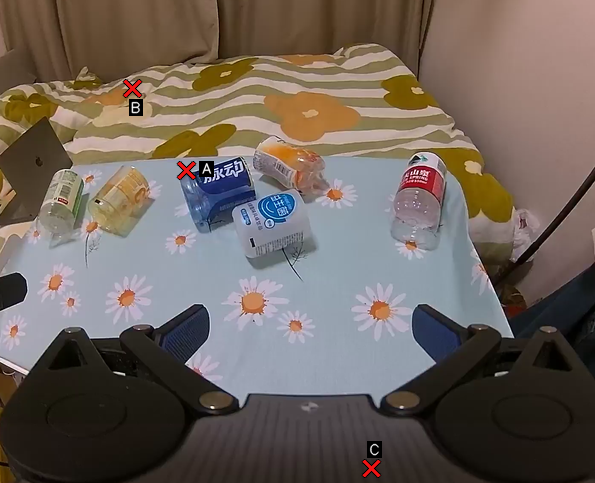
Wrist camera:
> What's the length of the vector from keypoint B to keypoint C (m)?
1.43
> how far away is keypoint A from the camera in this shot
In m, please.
0.48
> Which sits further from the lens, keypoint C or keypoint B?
keypoint B
